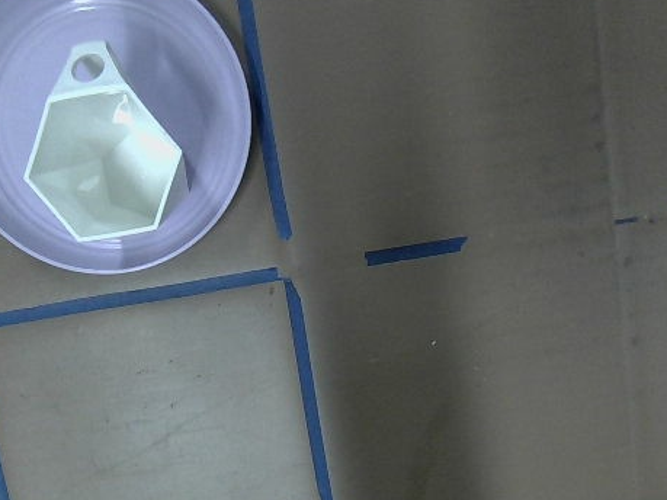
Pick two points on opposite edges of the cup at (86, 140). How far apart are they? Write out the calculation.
Real size ~ 10.4 cm
Edges: (53, 92), (149, 230)
Apparent size = sqrt((149 - 53)**2 + (230 - 92)**2) = 168 px
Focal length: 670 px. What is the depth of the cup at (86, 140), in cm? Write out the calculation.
Distance = focal length * real size / apparent size = 670 * 10.4 / 168 = 41.5 cm
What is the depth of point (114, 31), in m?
0.45
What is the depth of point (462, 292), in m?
0.49
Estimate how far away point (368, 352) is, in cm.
49.6
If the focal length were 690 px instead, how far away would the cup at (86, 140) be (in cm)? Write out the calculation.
Distance = focal length * real size / apparent size = 690 * 10.4 / 168 = 42.7 cm
